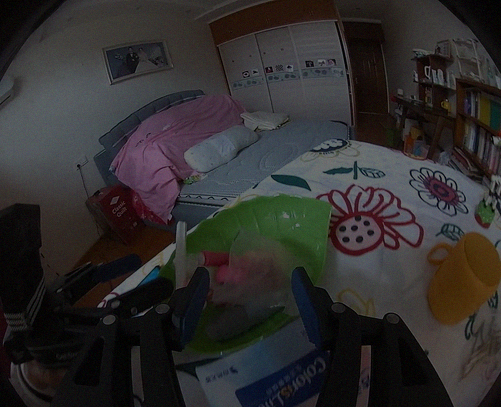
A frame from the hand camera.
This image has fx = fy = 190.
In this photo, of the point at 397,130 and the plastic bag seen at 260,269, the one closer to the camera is the plastic bag seen at 260,269.
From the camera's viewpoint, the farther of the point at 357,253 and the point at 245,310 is the point at 357,253.
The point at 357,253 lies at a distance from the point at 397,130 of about two hundred seventy-eight centimetres.
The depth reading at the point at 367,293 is seventeen centimetres.
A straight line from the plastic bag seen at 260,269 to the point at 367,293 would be twelve centimetres long.
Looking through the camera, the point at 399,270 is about seventeen centimetres away.
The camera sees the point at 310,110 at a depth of two hundred ninety centimetres.
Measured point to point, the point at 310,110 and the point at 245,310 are three hundred fifty-six centimetres apart.
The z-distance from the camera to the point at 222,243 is twenty-seven centimetres.
